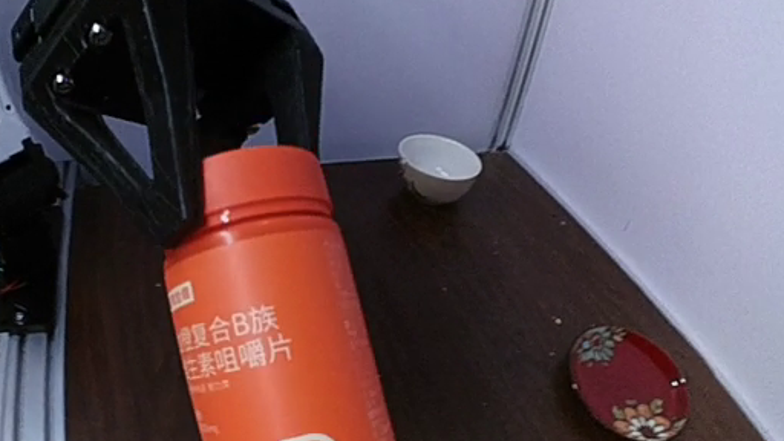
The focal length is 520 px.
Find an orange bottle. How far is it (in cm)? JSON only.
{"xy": [280, 363], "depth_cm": 11.5}
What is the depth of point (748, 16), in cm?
45.0
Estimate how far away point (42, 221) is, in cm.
48.4
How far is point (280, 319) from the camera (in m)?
0.118
